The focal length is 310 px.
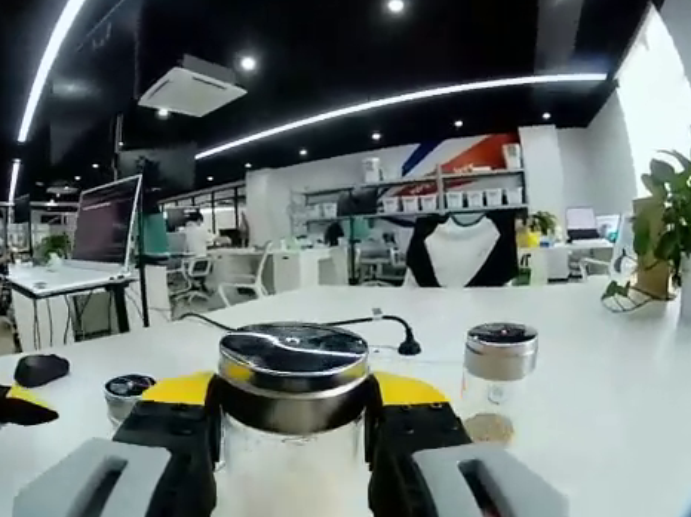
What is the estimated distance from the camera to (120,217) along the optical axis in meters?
0.608

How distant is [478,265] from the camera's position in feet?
3.418

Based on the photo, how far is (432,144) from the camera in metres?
4.982

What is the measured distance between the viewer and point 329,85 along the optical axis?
11.764 ft

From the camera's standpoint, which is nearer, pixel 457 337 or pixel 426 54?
pixel 457 337

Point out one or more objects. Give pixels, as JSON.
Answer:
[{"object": "clear glass seasoning bottle", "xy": [294, 451]}]

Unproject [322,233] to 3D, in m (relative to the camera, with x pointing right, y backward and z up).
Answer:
(-0.401, -5.465, 0.441)

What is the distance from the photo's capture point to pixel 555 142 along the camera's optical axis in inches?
152.77

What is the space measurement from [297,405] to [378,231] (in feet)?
17.222

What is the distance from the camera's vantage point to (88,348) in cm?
41.1

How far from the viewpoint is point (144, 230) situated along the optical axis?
5.275 ft

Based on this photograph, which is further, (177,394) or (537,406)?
(537,406)

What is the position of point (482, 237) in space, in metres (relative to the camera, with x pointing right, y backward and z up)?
(0.503, -1.063, 0.067)

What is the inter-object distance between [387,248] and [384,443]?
186.67 inches

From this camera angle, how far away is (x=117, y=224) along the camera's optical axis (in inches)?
23.95

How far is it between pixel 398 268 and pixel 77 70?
405.3cm

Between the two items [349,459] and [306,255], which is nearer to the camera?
[349,459]

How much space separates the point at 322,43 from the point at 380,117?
2185 mm
